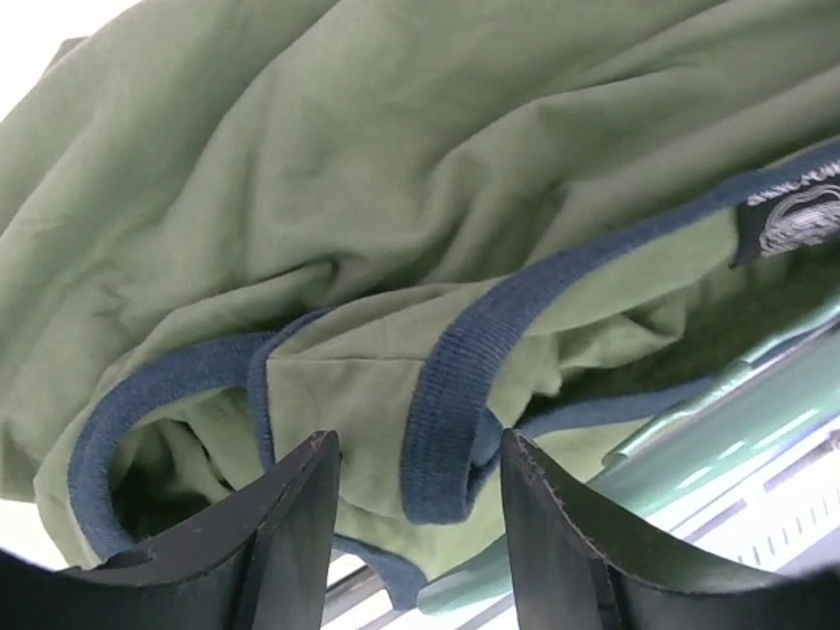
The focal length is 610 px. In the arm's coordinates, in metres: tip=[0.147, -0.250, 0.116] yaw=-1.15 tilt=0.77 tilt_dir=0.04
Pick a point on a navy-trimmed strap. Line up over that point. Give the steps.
Navy-trimmed strap: at (453, 406)
Spot straight below the gripper: (417, 444)
Error right in the picture ~ 0.006 m
Error up in the picture ~ 0.011 m
Picture right, in the arm's axes = (cos(yaw), sin(yaw)) = (cos(-1.15), sin(-1.15)) = (0.408, -0.913)
Picture up, in the arm's axes = (-sin(yaw), cos(yaw)) = (0.913, 0.408)
Move = error right * picture right + error up * picture up = 0.006 * (0.408, -0.913) + 0.011 * (0.913, 0.408) = (0.012, -0.001) m
Goal = tip + move = (0.147, -0.250) + (0.012, -0.001) = (0.159, -0.251) m
Distance to move = sqrt(0.012**2 + (-0.001)**2) = 0.012 m
Lined up to begin with (within 0.02 m)? 0.012 < 0.02, so yes
